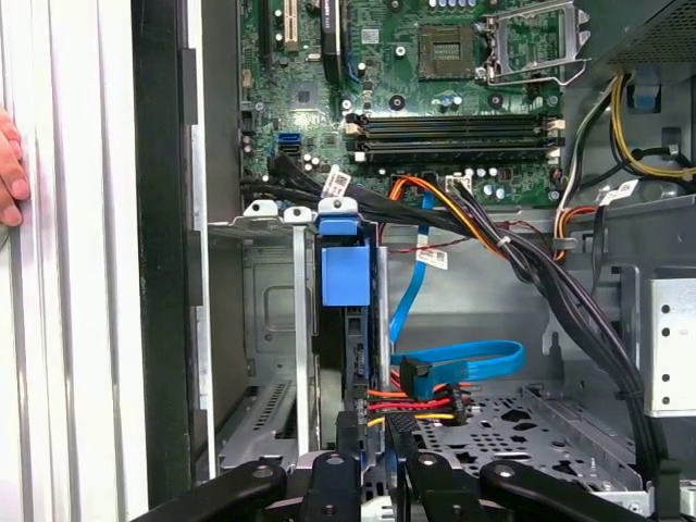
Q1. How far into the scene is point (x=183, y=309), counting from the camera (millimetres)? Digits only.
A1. 177

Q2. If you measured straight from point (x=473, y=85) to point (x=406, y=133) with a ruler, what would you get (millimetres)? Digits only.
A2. 66

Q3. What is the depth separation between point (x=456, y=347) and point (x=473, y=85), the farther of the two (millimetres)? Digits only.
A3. 93

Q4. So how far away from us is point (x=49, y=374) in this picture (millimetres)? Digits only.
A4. 357

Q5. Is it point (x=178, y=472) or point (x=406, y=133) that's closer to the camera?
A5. point (x=178, y=472)

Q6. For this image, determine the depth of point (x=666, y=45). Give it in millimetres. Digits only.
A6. 272

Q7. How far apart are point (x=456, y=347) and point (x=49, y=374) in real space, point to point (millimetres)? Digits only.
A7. 334

